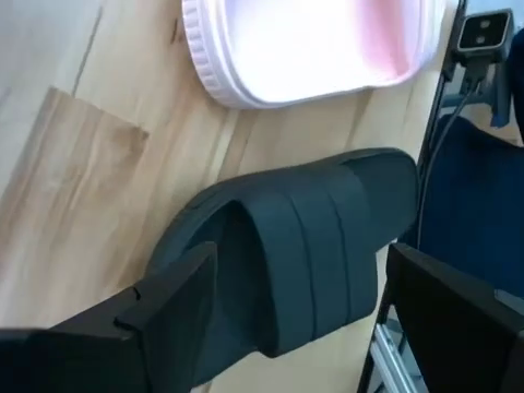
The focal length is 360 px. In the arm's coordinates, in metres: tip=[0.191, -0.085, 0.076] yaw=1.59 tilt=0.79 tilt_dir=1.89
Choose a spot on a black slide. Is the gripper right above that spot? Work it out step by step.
Black slide: pixel (300, 222)
Where the gripper would land: (186, 225)
Offset right in the image: about 0.045 m
Offset up in the image: about -0.001 m
Image right, in the arm's axes = (cos(yaw), sin(yaw)) = (cos(1.59), sin(1.59)) = (-0.019, 1.000)
Image up, in the arm's axes = (-sin(yaw), cos(yaw)) = (-1.000, -0.019)
Move = offset right * image right + offset up * image up = 0.045 * (-0.019, 1.000) + (-0.001) * (-1.000, -0.019) = (0.000, 0.045) m
New position = tip + move = (0.191, -0.085) + (0.000, 0.045) = (0.191, -0.040) m
Distance to move = sqrt(0.000^2 + 0.045^2) = 0.045 m
Lined up (within 0.02 m)? 0.045 >= 0.02, so no
